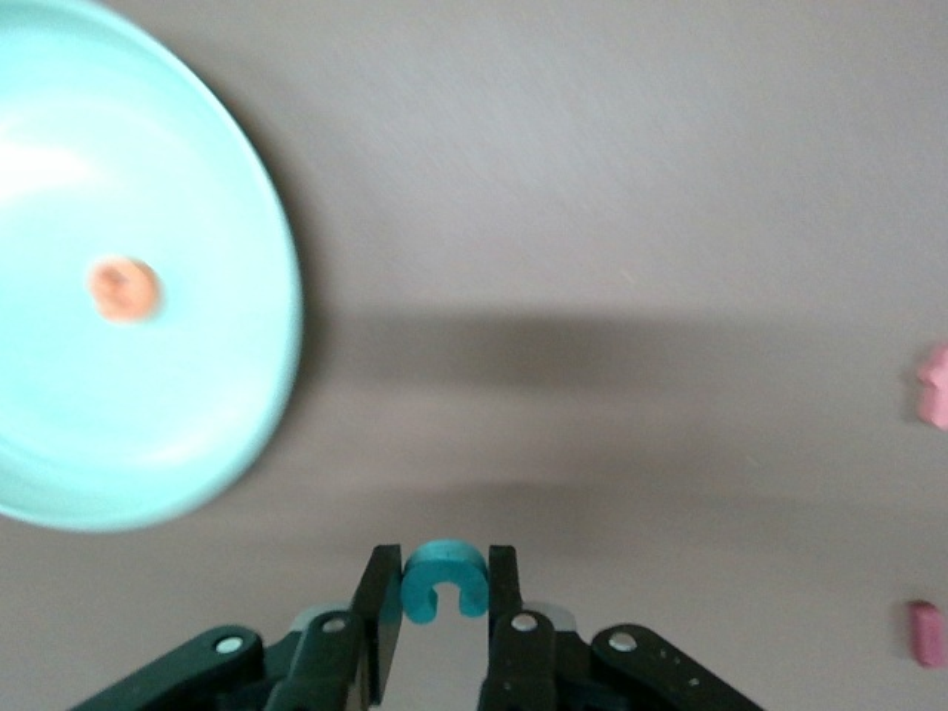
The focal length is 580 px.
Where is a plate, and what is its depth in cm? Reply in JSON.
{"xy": [129, 421], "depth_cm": 23.8}
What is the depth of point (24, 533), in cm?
26.3
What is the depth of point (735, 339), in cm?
22.0
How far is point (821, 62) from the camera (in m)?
0.197
